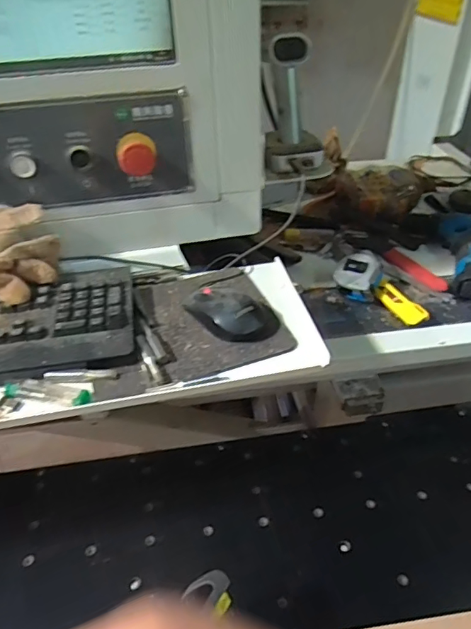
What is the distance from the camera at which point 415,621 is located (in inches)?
20.47

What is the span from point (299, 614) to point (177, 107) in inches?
22.88

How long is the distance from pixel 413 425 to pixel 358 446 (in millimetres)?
105

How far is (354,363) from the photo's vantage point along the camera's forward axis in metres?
0.682

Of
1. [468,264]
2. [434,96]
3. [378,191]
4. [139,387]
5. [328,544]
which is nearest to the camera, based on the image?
[139,387]

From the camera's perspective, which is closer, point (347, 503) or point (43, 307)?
point (43, 307)

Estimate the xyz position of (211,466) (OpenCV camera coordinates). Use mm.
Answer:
(-33, 210, 693)

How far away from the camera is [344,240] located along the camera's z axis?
2.970 feet

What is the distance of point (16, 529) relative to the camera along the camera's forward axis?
2.033 ft

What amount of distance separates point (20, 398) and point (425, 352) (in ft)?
1.675

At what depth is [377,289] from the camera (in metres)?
0.763

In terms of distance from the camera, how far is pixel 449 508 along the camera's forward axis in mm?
644

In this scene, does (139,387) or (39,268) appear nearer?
(139,387)

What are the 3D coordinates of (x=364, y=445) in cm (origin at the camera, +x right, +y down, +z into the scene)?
(18.5, 18.8, 71.9)

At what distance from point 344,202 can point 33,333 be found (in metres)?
0.671

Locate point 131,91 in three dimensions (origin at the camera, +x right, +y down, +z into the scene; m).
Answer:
(-0.117, -0.250, 0.560)

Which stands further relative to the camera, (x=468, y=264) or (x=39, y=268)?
(x=468, y=264)

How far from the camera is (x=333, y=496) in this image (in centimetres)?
65.4

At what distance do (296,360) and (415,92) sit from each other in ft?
3.718

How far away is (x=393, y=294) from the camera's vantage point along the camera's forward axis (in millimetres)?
751

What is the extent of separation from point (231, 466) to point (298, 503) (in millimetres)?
103

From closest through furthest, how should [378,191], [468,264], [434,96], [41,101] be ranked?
[41,101], [468,264], [378,191], [434,96]

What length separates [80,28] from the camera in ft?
1.714
